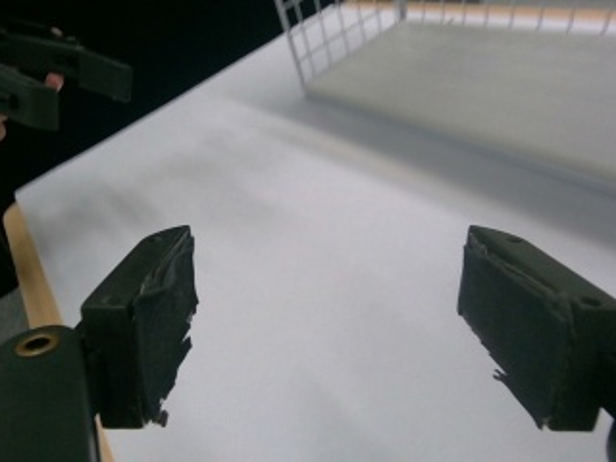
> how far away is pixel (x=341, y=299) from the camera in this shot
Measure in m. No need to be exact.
0.25 metres
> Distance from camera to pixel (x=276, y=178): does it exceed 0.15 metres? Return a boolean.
true
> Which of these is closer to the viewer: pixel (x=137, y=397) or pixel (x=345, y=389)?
pixel (x=137, y=397)
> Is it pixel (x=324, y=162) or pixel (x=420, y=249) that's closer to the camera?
pixel (x=420, y=249)
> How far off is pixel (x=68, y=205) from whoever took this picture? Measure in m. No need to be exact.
0.41 metres
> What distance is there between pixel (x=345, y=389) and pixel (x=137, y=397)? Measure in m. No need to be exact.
0.16 metres
